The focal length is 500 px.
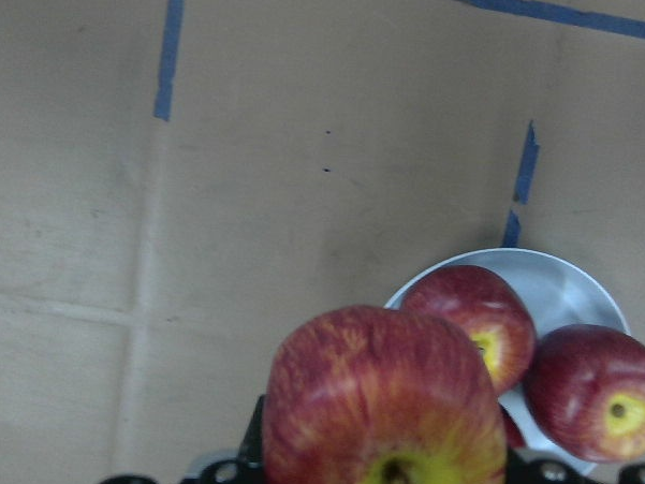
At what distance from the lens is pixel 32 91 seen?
30.7 cm

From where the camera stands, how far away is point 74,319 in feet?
1.08

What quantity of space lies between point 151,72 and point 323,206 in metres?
0.13

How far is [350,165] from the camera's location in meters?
0.32

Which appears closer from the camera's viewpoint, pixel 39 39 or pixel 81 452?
pixel 39 39

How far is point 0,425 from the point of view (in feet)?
1.12

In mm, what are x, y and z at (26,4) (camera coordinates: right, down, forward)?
(-179, -143, 299)

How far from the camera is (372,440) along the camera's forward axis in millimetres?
115

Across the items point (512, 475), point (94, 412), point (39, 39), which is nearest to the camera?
point (512, 475)

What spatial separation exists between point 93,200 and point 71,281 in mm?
57

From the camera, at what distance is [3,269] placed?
324mm

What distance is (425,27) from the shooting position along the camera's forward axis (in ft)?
1.00

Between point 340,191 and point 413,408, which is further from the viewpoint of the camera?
point 340,191

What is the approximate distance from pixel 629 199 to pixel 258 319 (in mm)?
255

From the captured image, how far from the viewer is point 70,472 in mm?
347

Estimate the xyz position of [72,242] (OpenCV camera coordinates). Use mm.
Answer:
(-161, 0, 322)

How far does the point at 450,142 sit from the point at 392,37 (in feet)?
0.24

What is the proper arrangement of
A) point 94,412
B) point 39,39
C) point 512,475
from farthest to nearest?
point 94,412
point 39,39
point 512,475

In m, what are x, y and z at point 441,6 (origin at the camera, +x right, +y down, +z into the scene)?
(0.072, -0.143, 0.302)

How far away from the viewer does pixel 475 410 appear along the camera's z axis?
120mm

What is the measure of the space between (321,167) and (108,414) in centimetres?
22.2

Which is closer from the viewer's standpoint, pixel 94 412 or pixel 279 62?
pixel 279 62

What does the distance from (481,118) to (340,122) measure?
0.09 meters
